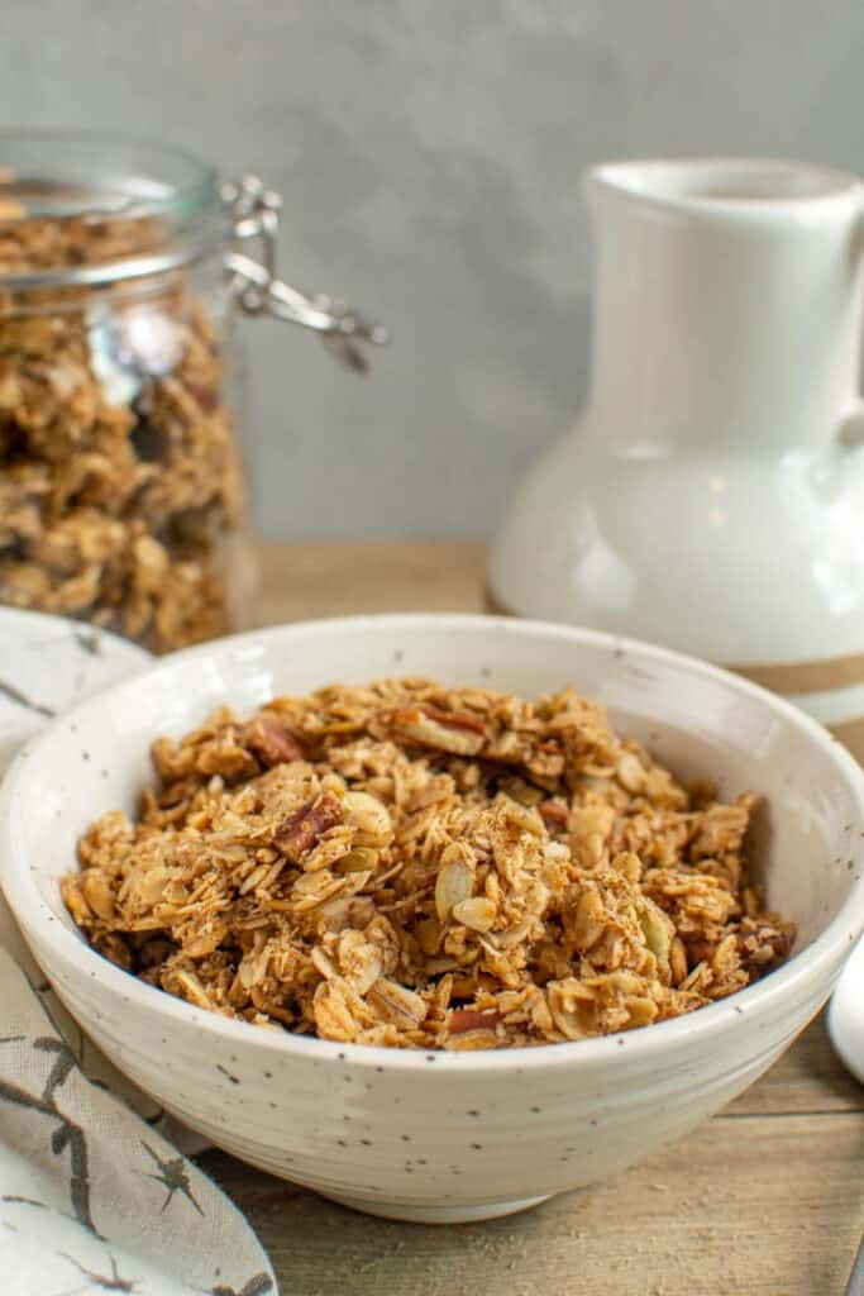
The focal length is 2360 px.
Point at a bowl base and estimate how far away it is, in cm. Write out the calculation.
Pixel: (435, 1210)
Edge pixels: (321, 1195), (547, 1200)
Size in the image = sqrt((547 - 321)^2 + (1200 - 1195)^2) = 226 px
Actual size ≈ 4.0 cm
Distance = focal length * actual size / size in the image = 2360 * 4.0 / 226 = 41.8 cm
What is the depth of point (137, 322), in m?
0.556
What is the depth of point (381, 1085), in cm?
36.6
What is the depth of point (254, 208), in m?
0.590
